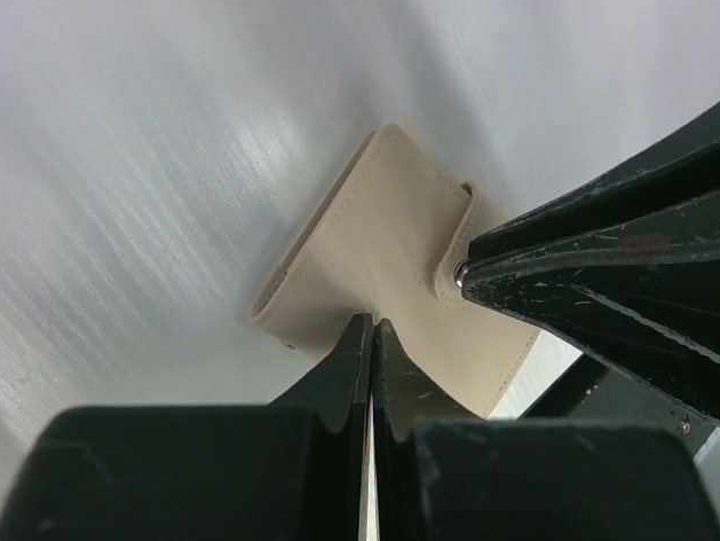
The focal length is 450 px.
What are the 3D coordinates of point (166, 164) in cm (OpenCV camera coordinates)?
(-5.5, -3.0, 12.8)

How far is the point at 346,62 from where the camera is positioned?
0.481 feet

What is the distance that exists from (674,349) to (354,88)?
4.89 inches

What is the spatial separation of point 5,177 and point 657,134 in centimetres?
27.2

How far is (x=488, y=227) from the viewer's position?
0.17 m

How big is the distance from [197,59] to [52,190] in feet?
0.17

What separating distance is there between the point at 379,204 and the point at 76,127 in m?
0.09

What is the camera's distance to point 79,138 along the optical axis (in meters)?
0.12

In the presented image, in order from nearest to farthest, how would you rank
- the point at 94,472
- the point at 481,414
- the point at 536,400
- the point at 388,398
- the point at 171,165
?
the point at 94,472
the point at 388,398
the point at 171,165
the point at 481,414
the point at 536,400

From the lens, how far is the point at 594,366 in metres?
0.23

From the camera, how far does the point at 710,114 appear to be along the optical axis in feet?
0.34

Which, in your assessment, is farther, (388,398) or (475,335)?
(475,335)

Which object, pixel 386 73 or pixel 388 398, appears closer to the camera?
pixel 388 398

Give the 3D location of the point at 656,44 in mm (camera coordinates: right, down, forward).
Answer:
(145, -111, 215)

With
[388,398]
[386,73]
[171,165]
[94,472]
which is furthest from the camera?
[386,73]

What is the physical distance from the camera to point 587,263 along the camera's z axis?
110 millimetres

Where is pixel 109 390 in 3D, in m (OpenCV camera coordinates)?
(-0.073, 0.035, 0.130)

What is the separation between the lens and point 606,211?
0.12 m

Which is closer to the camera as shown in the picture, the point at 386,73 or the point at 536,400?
the point at 386,73

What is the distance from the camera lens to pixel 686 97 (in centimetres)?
23.3

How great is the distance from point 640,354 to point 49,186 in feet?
0.55

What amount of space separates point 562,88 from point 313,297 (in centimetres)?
14.4

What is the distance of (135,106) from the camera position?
122 mm
